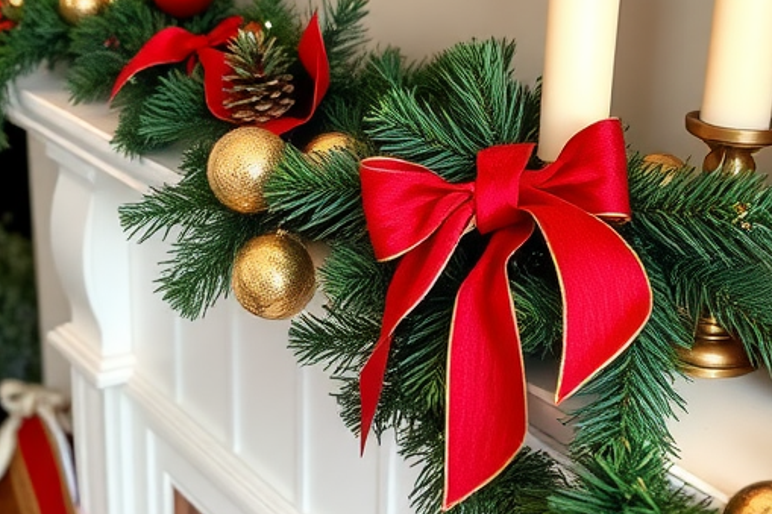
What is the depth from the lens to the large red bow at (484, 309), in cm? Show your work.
Edges: (484, 149), (484, 487)
Physical span across the line of sight: about 16.8 cm
Span in pixels = 487 - 149 = 338 px
Focal length: about 1170 px
Depth = focal length * physical span / span in pixels = 1170 * 16.8 / 338 = 58.2 cm
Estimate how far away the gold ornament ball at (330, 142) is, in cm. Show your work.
Edges: (304, 146), (356, 140)
Physical span across the line of sight: about 3.4 cm
Span in pixels = sqrt((356 - 304)^2 + (146 - 140)^2) = 52 px
Depth = focal length * physical span / span in pixels = 1170 * 3.4 / 52 = 76.5 cm
